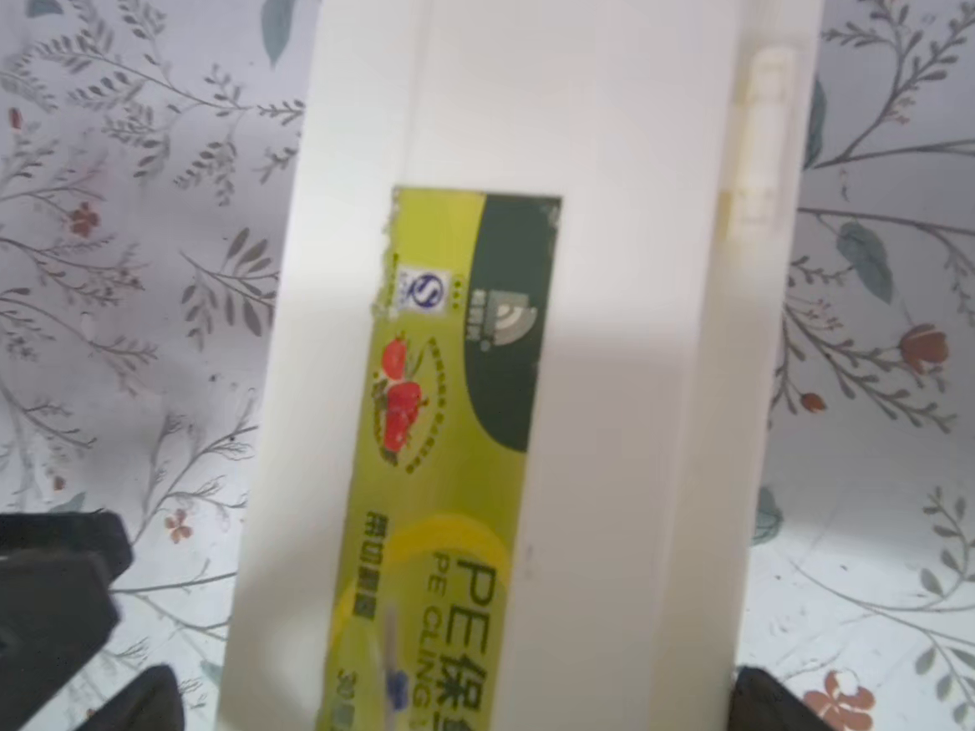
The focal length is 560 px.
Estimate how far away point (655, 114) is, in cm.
9.7
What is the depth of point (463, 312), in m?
0.10
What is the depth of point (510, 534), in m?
0.10
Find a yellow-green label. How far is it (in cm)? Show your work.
Pixel: (459, 316)
Edge pixels: (343, 536), (512, 559)
Size in the image = √((512 - 343)² + (559 - 536)²) = 171 px
Physical size ≈ 3.2 cm
Distance = focal length · physical size / size in the image = 560 · 3.2 / 171 = 10.5 cm
